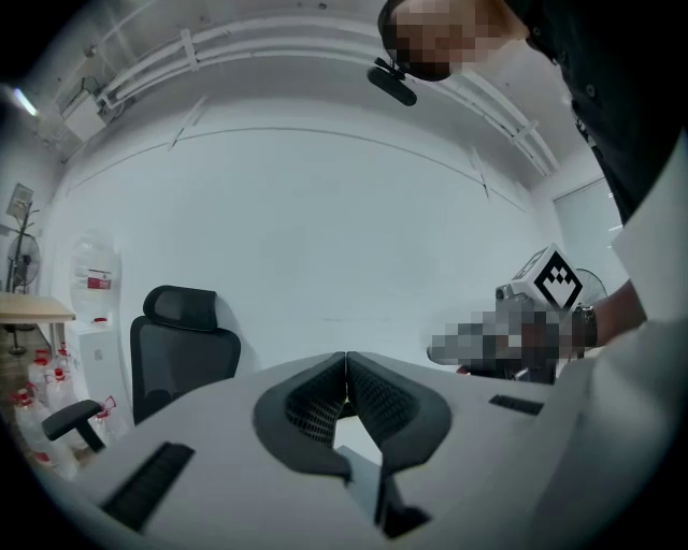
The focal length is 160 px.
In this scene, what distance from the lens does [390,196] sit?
2.692 ft

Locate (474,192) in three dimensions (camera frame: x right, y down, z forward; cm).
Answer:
(102.5, -64.5, 100.2)

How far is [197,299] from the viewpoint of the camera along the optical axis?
51.8cm

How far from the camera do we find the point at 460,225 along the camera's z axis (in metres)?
0.903

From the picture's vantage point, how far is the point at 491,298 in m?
0.883

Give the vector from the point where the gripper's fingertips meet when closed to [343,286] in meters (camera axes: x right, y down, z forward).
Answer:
(-0.014, 0.000, 0.595)

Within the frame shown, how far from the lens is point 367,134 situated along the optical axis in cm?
86.9

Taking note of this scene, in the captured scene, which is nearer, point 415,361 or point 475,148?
point 415,361

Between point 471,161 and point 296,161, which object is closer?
point 296,161

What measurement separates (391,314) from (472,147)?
1.920 metres

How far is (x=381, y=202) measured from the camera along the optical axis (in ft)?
2.630

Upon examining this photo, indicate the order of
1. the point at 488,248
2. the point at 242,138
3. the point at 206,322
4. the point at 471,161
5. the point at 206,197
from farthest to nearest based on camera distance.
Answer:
the point at 471,161 → the point at 488,248 → the point at 242,138 → the point at 206,197 → the point at 206,322

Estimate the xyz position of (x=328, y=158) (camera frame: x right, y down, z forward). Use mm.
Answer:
(-90, -642, 785)

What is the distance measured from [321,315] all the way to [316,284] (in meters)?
0.135

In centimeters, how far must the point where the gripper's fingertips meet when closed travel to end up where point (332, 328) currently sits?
59.0

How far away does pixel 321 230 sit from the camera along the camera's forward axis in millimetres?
722

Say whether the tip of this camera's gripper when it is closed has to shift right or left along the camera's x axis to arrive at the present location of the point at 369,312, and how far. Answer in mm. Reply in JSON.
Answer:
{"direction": "right", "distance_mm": 101}

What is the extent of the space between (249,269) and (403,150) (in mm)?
1173

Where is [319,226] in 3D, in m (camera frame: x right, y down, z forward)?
(-0.114, -0.221, 0.723)

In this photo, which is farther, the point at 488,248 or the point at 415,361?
the point at 488,248

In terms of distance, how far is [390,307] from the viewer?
73.0cm

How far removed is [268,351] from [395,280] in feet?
2.130

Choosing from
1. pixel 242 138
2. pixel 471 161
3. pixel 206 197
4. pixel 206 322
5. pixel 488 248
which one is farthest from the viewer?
pixel 471 161

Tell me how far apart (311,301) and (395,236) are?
512 millimetres

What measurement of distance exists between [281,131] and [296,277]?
908mm

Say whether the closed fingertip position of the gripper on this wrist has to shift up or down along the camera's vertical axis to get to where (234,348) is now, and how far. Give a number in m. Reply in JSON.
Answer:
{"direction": "down", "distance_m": 0.231}

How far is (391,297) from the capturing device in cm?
73.9
